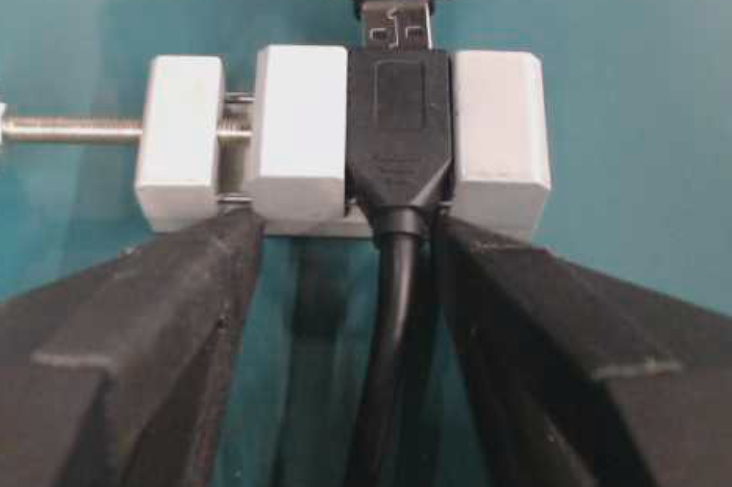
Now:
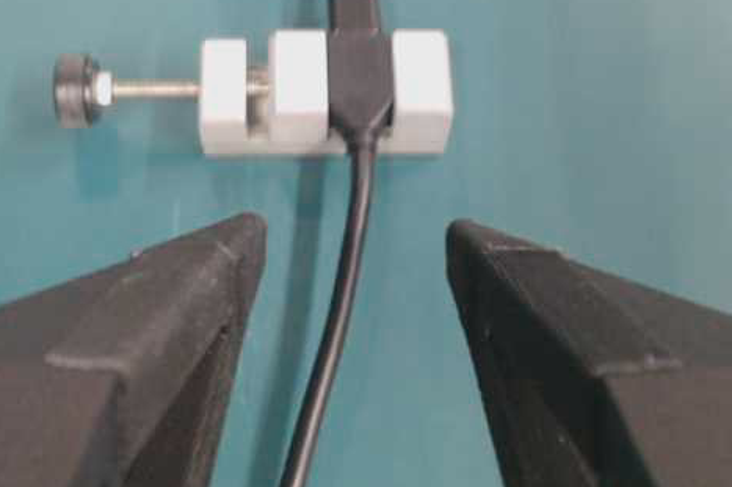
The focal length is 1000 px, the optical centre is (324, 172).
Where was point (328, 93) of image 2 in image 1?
[347, 146]
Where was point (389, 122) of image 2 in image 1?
[445, 196]
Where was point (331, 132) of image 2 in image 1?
[350, 207]
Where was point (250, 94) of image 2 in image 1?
[223, 143]
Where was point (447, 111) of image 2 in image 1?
[540, 183]
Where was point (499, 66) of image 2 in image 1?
[604, 107]
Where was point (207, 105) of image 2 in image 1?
[153, 159]
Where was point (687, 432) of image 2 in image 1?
on the gripper
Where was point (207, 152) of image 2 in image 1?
[154, 230]
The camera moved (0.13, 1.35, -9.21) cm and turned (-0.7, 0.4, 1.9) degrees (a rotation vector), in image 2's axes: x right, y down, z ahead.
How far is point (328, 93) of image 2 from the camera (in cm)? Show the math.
In image 1: (347, 146)
Lens distortion: small
With the camera's turn undone = (347, 146) rotated by (0.7, -0.4, -1.9) degrees = (339, 133)
Parallax in y = 133 - 93 = 40 px
Pixels from centre = 133 - 172 = -39 px
Depth = (focal length * move down - pixels from centre * move ahead) / parallax = (1000 * 1.35 - (-39) * (-9.21)) / 40 = (1350 - 359.19) / 40 = 990.81 / 40 = 24.8 cm
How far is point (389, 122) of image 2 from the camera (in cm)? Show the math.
In image 1: (445, 196)
Lens distortion: small
With the camera's turn undone = (445, 196) rotated by (0.7, -0.4, -1.9) degrees = (438, 180)
Parallax in y = 180 - 122 = 58 px
Pixels from centre = 180 - 172 = 8 px
Depth = (focal length * move down - pixels from centre * move ahead) / parallax = (1000 * 1.35 - 8 * (-9.21)) / 58 = (1350 - (-73.68)) / 58 = 1423.68 / 58 = 24.5 cm
